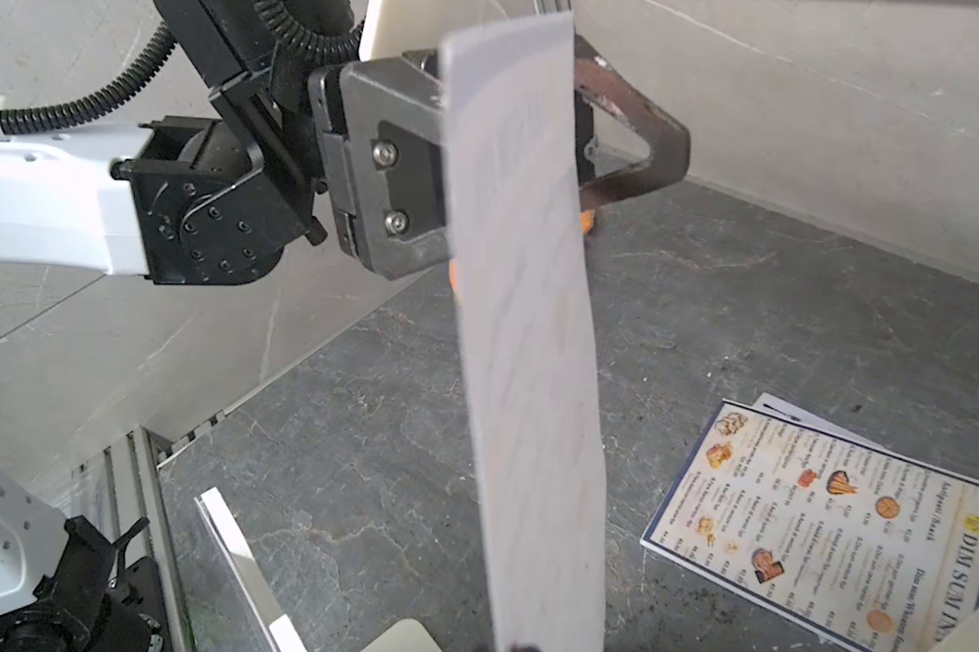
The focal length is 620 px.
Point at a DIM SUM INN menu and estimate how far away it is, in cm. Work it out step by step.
Pixel: (840, 532)
Edges: (790, 616), (875, 447)
Size in the image = sqrt((875 - 790)^2 + (616 - 447)^2) = 189 px
Physical size ≈ 13.9 cm
Depth = focal length * physical size / size in the image = 620 * 13.9 / 189 = 45.6 cm
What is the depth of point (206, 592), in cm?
57.3
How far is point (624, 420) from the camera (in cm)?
55.9
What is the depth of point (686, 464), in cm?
50.8
